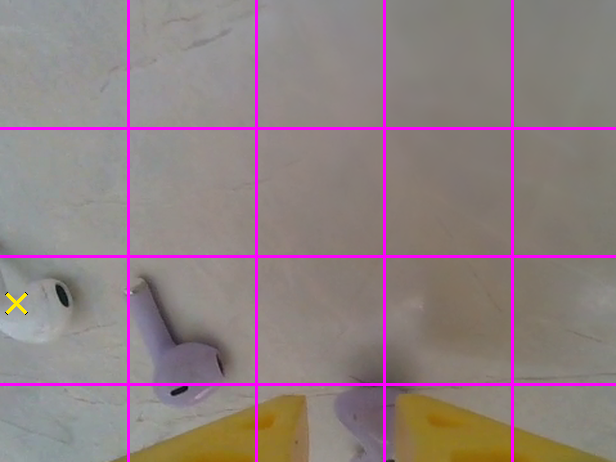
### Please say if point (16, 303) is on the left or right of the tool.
left

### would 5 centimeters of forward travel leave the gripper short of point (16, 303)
No

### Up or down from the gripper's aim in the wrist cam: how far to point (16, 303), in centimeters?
up: 0.3

